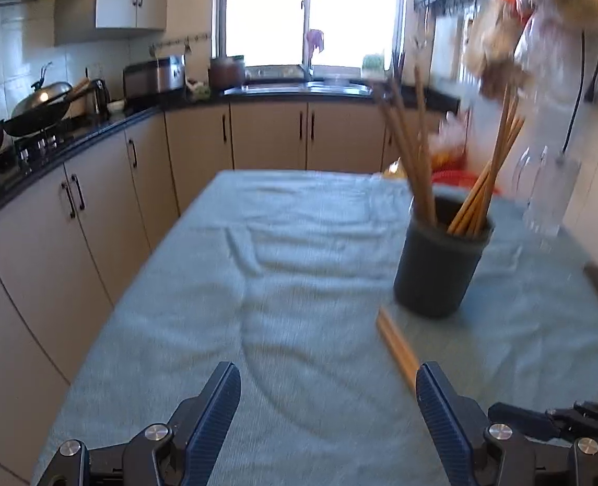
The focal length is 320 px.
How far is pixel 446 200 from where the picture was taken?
29.8 centimetres

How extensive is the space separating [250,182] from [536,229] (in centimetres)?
53.3

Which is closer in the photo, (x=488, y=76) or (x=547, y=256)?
(x=547, y=256)

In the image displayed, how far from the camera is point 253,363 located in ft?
0.823

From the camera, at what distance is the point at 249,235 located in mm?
419

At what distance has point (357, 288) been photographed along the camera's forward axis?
0.333 m

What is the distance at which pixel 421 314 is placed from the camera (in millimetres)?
294

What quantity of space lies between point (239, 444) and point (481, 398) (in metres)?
0.197

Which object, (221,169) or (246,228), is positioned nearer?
(246,228)

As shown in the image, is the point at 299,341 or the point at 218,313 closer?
the point at 299,341

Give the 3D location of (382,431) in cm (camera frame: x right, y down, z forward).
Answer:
(5.9, 13.4, 19.7)

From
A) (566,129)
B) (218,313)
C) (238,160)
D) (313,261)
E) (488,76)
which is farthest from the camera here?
(238,160)

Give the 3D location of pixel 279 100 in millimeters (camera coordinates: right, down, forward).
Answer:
(-100, -662, 1391)

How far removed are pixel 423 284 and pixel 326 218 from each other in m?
0.209

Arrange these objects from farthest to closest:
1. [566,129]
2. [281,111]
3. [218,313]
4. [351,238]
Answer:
[281,111], [566,129], [351,238], [218,313]

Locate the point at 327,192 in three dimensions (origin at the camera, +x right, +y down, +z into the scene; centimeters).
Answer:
(4.8, -8.6, 54.2)

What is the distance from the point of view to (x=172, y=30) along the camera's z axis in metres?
1.640

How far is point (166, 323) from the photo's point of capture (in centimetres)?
28.5

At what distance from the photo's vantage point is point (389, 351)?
0.260 m

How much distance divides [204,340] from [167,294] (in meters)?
0.081

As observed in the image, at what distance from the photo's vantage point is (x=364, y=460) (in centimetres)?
17.8

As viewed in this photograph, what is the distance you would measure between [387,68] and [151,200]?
1.548m

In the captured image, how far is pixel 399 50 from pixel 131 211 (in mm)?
1696
